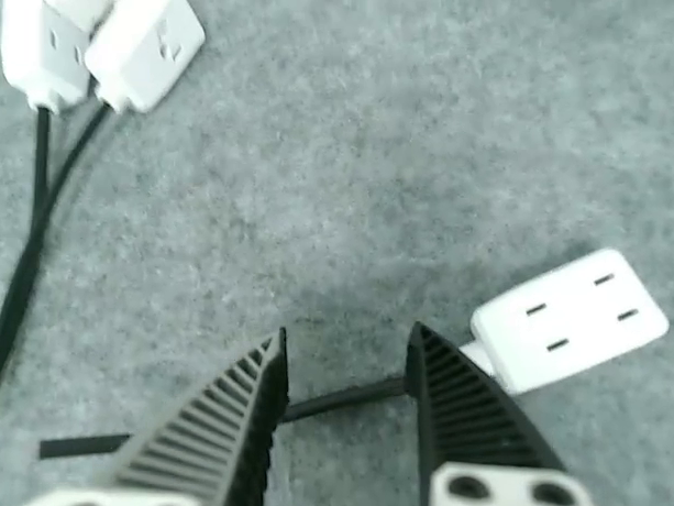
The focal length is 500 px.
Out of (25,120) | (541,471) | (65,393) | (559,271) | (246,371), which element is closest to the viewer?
(541,471)

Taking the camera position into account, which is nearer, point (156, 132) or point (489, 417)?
point (489, 417)

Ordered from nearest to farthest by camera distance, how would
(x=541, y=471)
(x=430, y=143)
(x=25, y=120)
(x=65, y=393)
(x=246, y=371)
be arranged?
1. (x=541, y=471)
2. (x=246, y=371)
3. (x=65, y=393)
4. (x=430, y=143)
5. (x=25, y=120)

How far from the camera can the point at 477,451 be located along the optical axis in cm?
8.5

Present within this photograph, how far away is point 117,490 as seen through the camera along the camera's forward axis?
0.077 metres

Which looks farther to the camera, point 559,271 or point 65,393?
point 65,393

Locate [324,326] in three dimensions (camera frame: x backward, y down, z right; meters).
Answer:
(-0.180, 0.027, -0.004)

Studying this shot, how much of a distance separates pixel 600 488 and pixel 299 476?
9.3 cm

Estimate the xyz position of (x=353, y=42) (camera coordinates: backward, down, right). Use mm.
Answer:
(-230, -97, 8)

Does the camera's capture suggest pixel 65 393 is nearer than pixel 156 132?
Yes

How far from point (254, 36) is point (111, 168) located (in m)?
0.091

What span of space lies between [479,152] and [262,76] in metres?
0.104

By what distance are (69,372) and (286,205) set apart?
10.2cm

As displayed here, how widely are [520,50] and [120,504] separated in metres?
0.224

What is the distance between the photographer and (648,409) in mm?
159

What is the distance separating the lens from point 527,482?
0.074 m

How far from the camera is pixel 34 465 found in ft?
0.561

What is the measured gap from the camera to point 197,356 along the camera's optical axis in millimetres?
180

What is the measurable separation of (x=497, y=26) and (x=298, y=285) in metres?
0.149

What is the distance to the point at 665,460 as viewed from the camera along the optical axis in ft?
0.501

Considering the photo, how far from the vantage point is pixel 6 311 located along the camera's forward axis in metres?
0.190

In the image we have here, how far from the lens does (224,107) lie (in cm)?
22.3

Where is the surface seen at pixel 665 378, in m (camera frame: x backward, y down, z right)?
(-0.162, 0.041, 0.107)
